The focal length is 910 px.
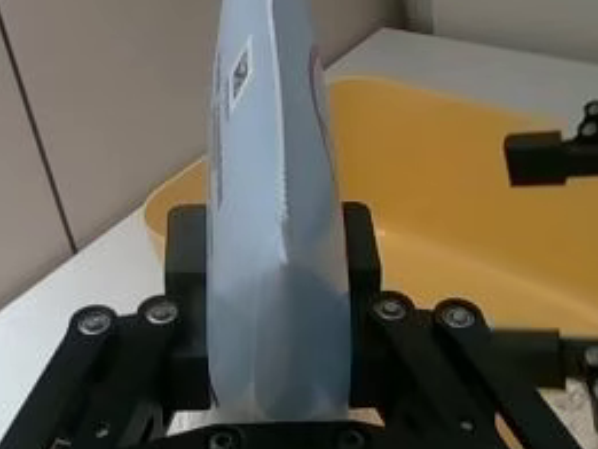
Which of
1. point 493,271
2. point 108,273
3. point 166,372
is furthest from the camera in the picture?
point 108,273

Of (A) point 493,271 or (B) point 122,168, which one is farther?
(B) point 122,168

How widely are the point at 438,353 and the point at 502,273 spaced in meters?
0.452

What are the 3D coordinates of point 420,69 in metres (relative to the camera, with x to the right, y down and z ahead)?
(0.116, -0.150, 0.869)

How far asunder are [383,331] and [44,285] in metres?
0.547

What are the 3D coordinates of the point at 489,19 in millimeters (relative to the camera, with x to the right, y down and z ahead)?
(186, -201, 881)

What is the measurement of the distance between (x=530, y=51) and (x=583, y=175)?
0.632 meters

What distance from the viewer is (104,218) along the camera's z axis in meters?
0.710

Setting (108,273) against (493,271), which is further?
(108,273)

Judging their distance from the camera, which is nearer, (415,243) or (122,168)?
(415,243)

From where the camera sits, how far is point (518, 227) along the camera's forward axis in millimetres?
562

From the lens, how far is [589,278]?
54.1cm

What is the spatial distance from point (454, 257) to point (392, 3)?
0.438 meters

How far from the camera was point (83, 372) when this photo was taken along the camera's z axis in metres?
0.143

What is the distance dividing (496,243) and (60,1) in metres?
0.328

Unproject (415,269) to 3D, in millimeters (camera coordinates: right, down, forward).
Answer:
(76, 28, 608)

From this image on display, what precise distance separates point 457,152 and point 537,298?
0.331 feet

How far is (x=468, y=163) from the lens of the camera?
22.44 inches

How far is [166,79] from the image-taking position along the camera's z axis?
71.1 centimetres

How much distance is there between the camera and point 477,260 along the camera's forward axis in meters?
0.600

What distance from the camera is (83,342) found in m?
0.148

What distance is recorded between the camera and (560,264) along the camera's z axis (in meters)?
0.551

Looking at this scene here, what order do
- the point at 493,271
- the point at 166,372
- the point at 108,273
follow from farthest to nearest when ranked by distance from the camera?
1. the point at 108,273
2. the point at 493,271
3. the point at 166,372
